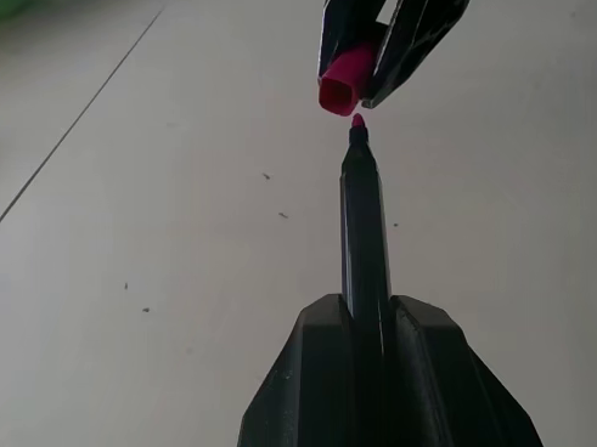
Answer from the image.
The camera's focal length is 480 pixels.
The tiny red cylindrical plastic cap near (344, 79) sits 11 cm from the camera.
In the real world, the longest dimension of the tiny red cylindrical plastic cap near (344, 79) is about 2 cm.
